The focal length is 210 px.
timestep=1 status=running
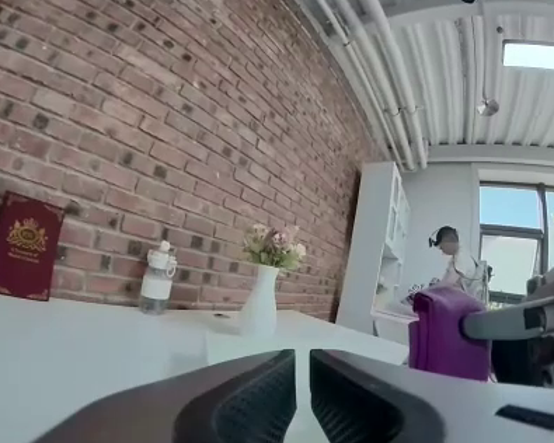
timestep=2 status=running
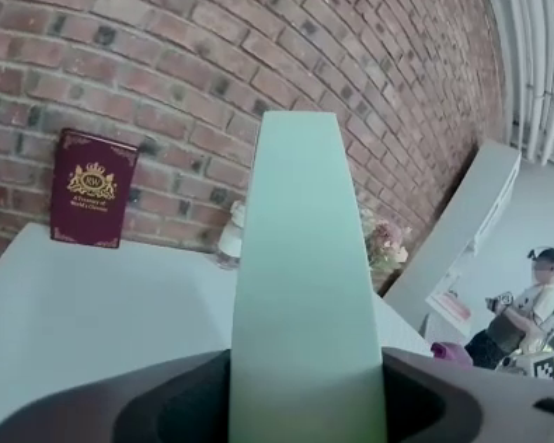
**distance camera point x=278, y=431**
About 0.2 ft from the camera.

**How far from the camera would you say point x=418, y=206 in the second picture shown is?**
About 3.5 ft.

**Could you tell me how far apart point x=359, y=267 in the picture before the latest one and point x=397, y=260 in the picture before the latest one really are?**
About 2.5 ft apart.

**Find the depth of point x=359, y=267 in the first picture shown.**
Looks like 4.6 ft.

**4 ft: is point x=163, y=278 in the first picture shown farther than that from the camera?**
No

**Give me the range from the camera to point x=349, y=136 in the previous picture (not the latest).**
5.3 ft, roughly.

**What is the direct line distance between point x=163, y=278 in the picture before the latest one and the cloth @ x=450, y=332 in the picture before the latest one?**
roughly 2.1 ft

